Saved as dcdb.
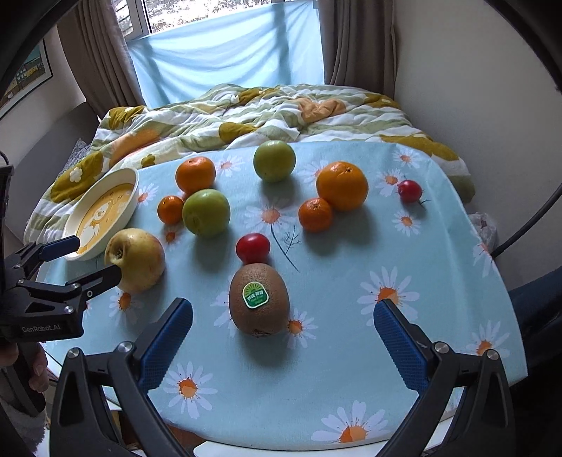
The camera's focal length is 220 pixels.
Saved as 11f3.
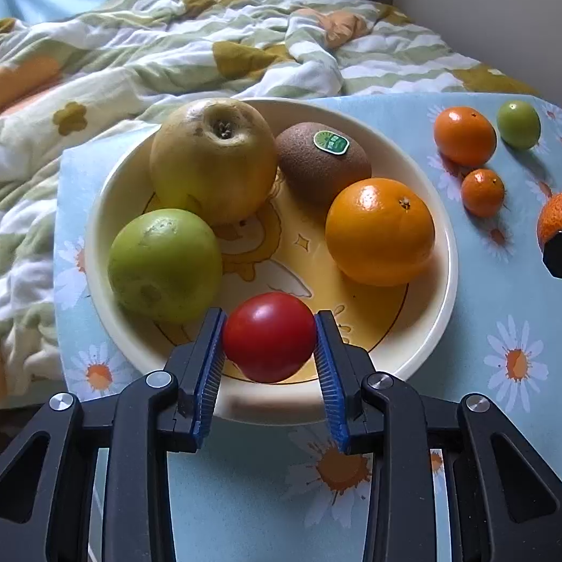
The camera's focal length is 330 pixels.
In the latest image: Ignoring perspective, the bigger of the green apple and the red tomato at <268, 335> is the green apple.
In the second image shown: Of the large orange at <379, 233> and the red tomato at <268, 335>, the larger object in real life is the large orange.
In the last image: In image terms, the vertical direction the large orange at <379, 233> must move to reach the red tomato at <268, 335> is down.
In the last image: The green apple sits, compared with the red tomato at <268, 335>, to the left in the photo.
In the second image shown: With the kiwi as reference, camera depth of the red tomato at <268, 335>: closer.
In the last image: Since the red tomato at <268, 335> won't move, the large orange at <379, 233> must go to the left in the image to meet it.
